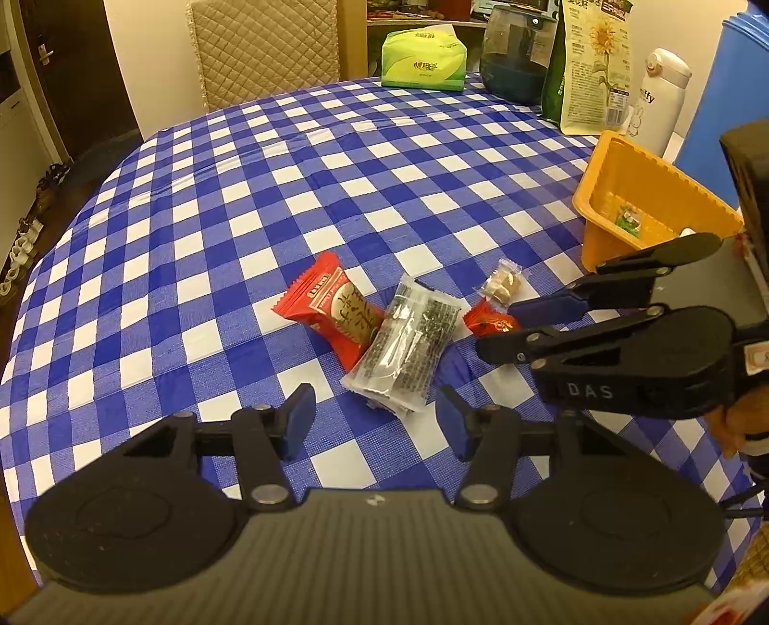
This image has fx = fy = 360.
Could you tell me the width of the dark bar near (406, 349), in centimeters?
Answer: My estimate is 3.9 cm.
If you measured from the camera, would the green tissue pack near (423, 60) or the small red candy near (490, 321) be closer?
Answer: The small red candy is closer to the camera.
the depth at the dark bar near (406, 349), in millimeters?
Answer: About 201 mm.
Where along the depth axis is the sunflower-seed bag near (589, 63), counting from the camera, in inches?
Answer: 14.7 in.
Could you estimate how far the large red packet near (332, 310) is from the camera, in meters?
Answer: It's 0.196 m away.
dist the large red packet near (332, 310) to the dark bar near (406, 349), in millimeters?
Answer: That's roughly 47 mm.
